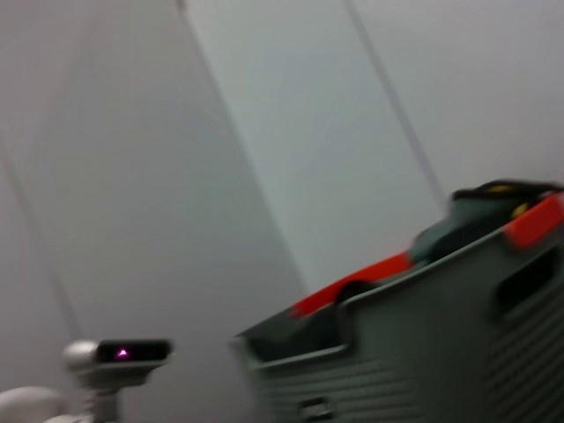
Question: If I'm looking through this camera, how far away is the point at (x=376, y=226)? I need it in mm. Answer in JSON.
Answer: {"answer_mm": 802}

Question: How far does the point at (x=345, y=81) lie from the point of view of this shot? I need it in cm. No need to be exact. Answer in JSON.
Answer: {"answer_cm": 77}

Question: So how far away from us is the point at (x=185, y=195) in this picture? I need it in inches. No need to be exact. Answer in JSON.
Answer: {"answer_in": 37}

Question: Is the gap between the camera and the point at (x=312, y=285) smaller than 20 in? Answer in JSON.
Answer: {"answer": false}

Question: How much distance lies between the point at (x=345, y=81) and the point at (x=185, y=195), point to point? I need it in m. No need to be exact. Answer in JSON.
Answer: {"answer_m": 0.36}

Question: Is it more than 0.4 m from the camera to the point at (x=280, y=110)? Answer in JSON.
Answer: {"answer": true}

